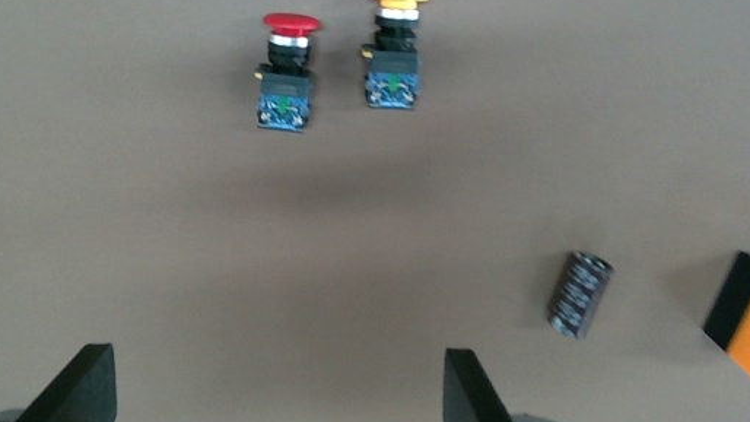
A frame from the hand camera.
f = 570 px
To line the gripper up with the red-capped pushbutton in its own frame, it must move 12.2 centimetres up.
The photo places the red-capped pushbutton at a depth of 37.3 centimetres.
